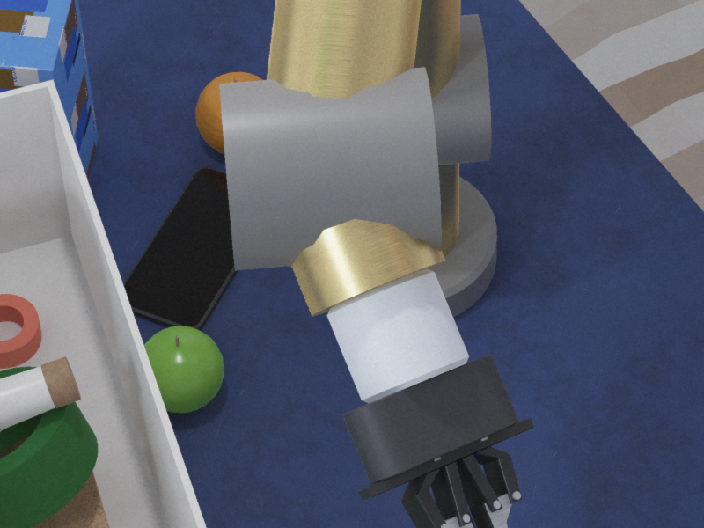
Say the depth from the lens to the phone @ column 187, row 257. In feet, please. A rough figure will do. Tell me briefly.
The camera is 7 feet from the phone @ column 187, row 257.
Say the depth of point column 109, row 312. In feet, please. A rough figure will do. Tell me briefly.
The camera is 7 feet from point column 109, row 312.
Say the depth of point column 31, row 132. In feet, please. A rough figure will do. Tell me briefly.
The camera is 7 feet from point column 31, row 132.
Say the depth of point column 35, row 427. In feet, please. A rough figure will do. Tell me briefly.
The camera is 6 feet from point column 35, row 427.
